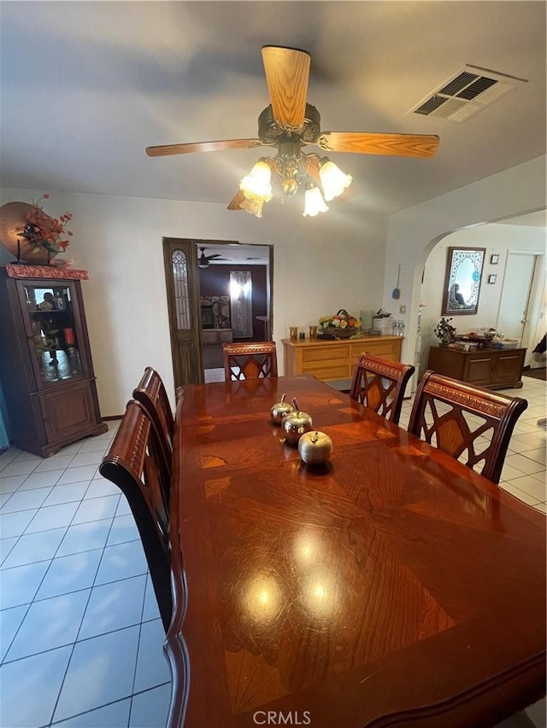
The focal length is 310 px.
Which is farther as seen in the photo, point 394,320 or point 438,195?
point 394,320

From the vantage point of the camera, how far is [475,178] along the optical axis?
112 inches

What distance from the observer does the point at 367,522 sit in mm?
884

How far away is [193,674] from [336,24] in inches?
77.2

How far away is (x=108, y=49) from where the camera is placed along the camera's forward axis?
51.1 inches

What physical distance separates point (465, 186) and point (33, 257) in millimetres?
4045

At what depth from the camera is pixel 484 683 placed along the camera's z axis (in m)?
0.52

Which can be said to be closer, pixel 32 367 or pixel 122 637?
pixel 122 637

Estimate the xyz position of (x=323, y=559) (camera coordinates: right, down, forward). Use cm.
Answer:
(12, 48, 76)

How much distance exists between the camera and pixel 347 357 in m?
3.89

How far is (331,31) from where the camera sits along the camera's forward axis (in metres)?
1.20

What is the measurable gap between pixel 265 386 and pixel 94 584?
1427 mm

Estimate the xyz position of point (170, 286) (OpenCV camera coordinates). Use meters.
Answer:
(-1.17, -0.89, 3.53)

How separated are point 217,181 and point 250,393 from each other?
2050mm

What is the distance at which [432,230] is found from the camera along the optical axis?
11.4ft

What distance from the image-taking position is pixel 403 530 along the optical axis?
2.80 ft

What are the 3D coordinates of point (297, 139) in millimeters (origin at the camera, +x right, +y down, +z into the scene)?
(101, -962, 1324)

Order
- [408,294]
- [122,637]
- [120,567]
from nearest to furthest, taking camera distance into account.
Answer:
[122,637]
[120,567]
[408,294]

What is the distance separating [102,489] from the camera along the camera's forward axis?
7.71ft

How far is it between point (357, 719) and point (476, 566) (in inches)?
17.6

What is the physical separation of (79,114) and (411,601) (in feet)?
8.67

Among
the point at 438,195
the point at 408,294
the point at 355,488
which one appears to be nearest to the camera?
the point at 355,488

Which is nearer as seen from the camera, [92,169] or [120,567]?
[120,567]
